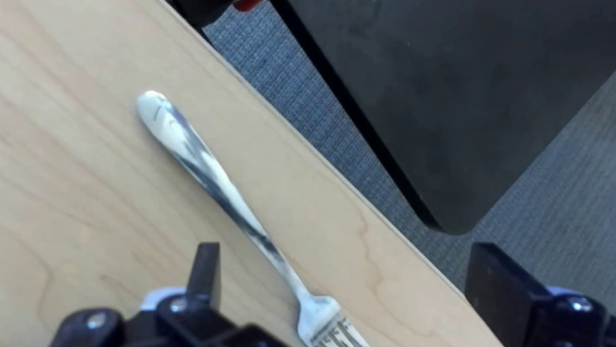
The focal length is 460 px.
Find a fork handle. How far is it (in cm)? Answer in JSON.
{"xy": [165, 120], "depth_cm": 17.8}
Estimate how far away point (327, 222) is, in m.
0.214
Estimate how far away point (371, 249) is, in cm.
22.4
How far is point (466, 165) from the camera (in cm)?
27.4
